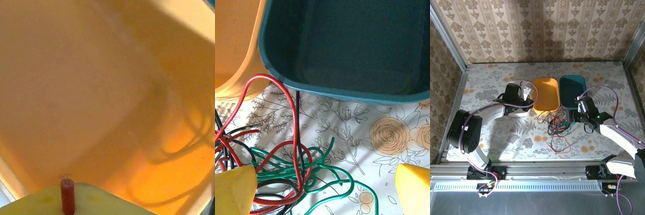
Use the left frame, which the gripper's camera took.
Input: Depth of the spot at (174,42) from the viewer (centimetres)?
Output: 21.2 centimetres
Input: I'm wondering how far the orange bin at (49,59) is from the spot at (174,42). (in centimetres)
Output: 9.1 centimetres
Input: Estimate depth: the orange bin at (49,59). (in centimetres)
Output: 19.9 centimetres
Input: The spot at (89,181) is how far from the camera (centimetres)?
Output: 18.5 centimetres
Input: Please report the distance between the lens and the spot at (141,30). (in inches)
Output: 8.8 inches
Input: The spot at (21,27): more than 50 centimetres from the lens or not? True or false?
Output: false
